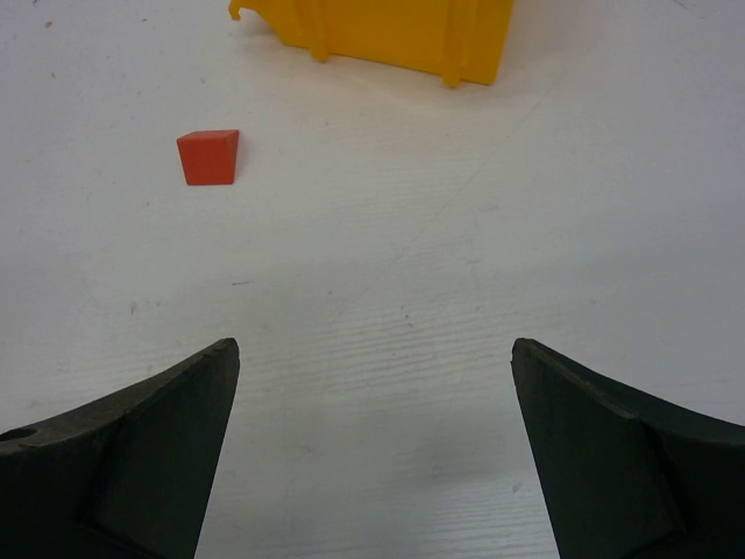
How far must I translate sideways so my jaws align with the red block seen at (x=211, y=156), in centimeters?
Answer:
Left by 10.1 cm.
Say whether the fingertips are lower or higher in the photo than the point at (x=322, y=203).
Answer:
Lower.
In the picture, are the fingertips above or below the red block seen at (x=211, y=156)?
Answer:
Below.
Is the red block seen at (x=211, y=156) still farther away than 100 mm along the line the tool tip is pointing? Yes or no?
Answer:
Yes.
